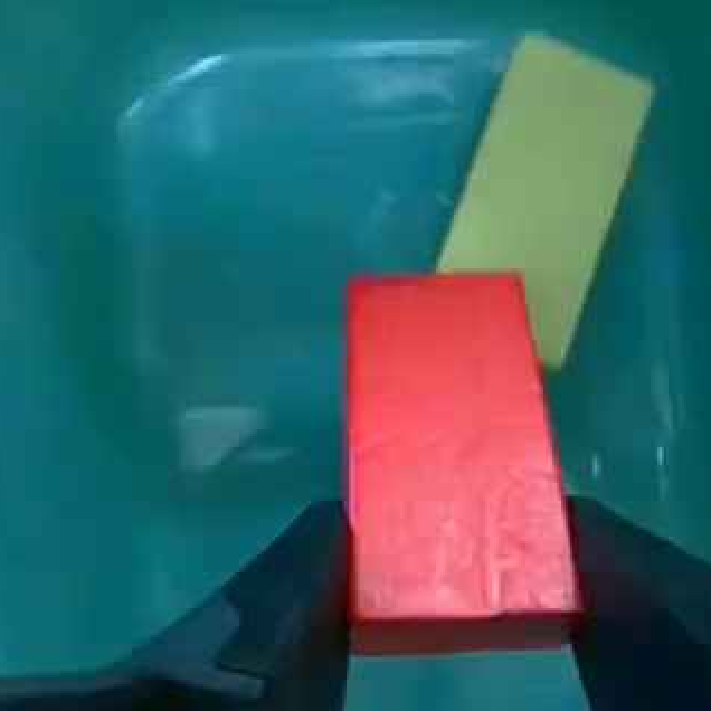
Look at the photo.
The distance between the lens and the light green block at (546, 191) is 14.5 cm.
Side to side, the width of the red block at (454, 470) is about 3.0 cm.
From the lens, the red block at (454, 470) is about 10.3 cm away.
